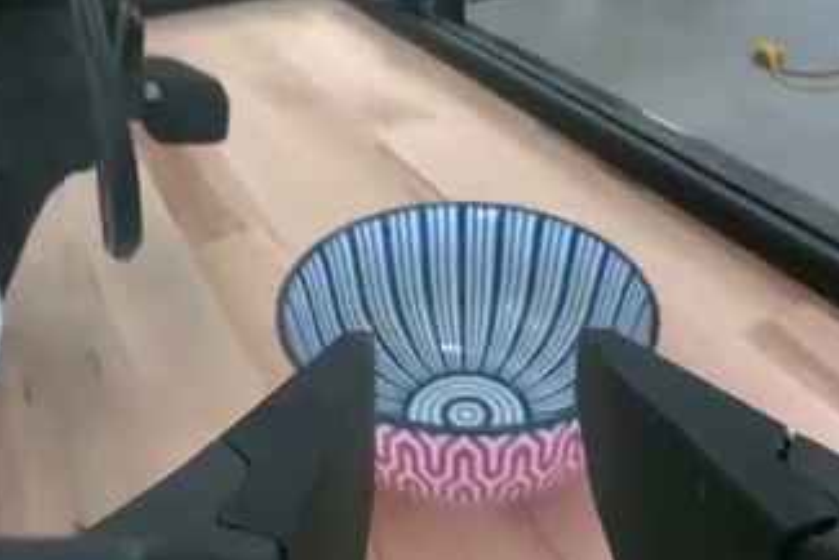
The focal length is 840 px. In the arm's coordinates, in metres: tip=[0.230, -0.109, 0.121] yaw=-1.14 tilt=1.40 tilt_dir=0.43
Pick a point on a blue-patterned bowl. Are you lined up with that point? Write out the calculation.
Blue-patterned bowl: pixel (468, 329)
Going straight down, the gripper lands: below the image
Gap right in the image ≈ 0.016 m
Gap up in the image ≈ 0.161 m
Image right, in the arm's axes = (cos(yaw), sin(yaw)) = (cos(-1.14), sin(-1.14)) = (0.418, -0.909)
Image up, in the arm's axes = (-sin(yaw), cos(yaw)) = (0.909, 0.418)
Move = gap right × image right + gap up × image up = 0.016 × (0.418, -0.909) + 0.161 × (0.909, 0.418) = (0.153, 0.053) m
Goal = tip + move = (0.230, -0.109) + (0.153, 0.053) = (0.383, -0.056) m
Length of the move = √(0.153² + 0.053²) = 0.162 m
Lined up (within 0.02 m)? 0.162 ≥ 0.02, so no
